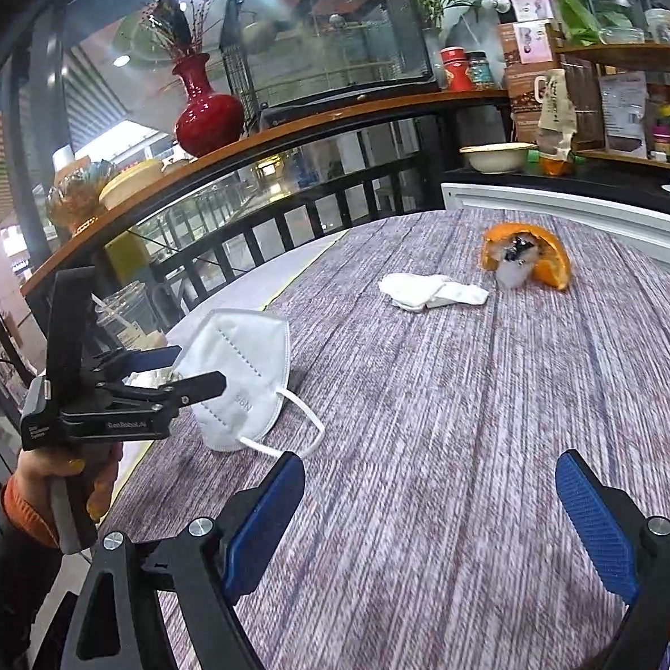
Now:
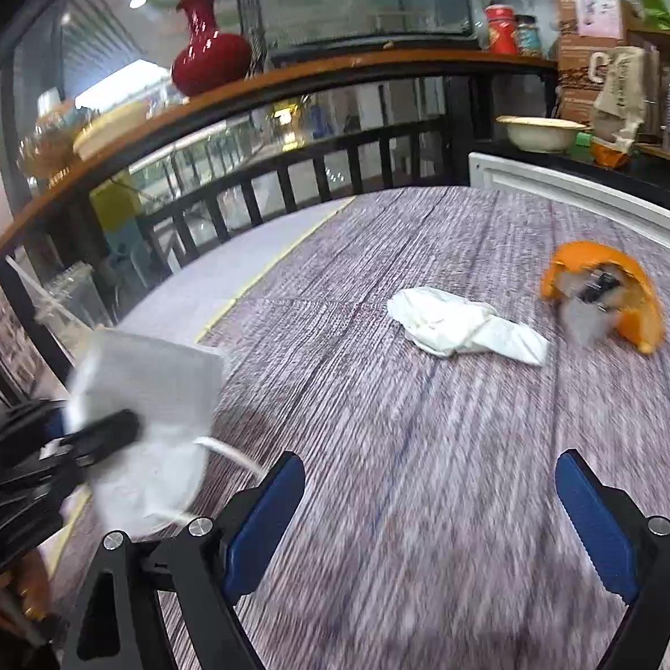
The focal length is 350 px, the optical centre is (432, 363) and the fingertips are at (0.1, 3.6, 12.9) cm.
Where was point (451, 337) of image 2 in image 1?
[421, 296]
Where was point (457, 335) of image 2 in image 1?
[425, 294]
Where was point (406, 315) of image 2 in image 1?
[391, 287]
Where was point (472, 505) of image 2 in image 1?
[438, 379]
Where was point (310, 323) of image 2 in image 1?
[325, 310]
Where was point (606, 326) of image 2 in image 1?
[525, 273]
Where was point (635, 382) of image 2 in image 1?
[553, 307]
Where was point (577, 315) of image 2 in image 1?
[505, 271]
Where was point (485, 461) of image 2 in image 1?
[446, 356]
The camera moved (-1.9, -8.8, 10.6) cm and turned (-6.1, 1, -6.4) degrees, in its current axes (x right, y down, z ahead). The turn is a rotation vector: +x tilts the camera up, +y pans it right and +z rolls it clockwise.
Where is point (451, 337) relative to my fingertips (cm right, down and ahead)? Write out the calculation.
Match in image 1: (421, 296)
Lens distortion: small
With the camera's turn undone = (421, 296) rotated by (6.1, -1, 6.4) degrees = (424, 255)
Disparity in y = 255 - 337 = -82 px
Pixels from centre = 255 - 363 = -108 px
Depth = (focal length * move down - pixels from centre * move ahead) / disparity = (350 * (-8.8) - (-108) * 10.6) / (-82) = (-3080 - (-1144.8)) / (-82) = -1935.2 / (-82) = 23.6 cm
Right of the camera = (x - centre x) * depth / focal length = (451 - 432) * 23.6 / 350 = 1.3 cm
Down from the camera = (y - centre y) * depth / focal length = (337 - 363) * 23.6 / 350 = -1.8 cm
Offset = (right, down, depth) - fingertips = (1.3, -1.8, 23.6) - (0.1, 3.6, 12.9) = (1.2, -5.4, 10.7) cm
Is that point where the fingertips would close? no
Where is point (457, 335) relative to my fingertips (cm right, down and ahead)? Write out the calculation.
Match in image 1: (425, 294)
Lens distortion: small
With the camera's turn undone = (425, 294) rotated by (6.1, -1, 6.4) degrees = (429, 254)
Disparity in y = 254 - 335 = -81 px
Pixels from centre = 254 - 363 = -109 px
Depth = (focal length * move down - pixels from centre * move ahead) / disparity = (350 * (-8.8) - (-109) * 10.6) / (-81) = (-3080 - (-1155.4)) / (-81) = -1924.6 / (-81) = 23.8 cm
Right of the camera = (x - centre x) * depth / focal length = (457 - 432) * 23.8 / 350 = 1.7 cm
Down from the camera = (y - centre y) * depth / focal length = (335 - 363) * 23.8 / 350 = -1.9 cm
Offset = (right, down, depth) - fingertips = (1.7, -1.9, 23.8) - (0.1, 3.6, 12.9) = (1.6, -5.5, 10.9) cm
Is that point where the fingertips would close? no
